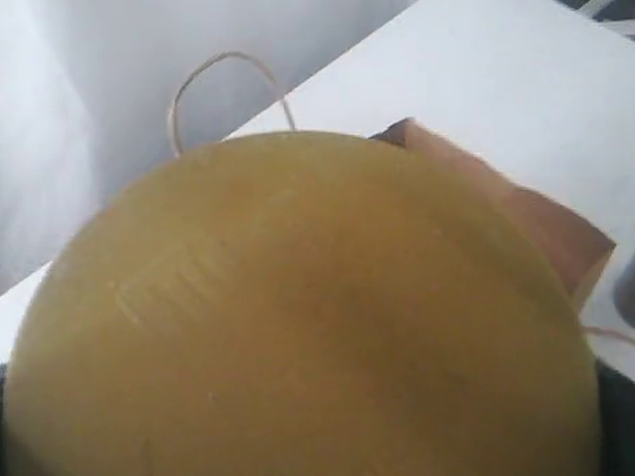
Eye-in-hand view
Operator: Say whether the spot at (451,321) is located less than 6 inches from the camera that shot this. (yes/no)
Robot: Yes
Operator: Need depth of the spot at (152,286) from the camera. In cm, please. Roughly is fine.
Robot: 8 centimeters
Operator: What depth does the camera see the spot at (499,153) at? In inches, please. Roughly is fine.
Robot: 30 inches
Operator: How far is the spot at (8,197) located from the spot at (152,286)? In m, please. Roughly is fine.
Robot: 0.75 meters
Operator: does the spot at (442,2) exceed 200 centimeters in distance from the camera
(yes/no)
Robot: No
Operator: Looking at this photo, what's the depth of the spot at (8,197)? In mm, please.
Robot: 754 millimeters
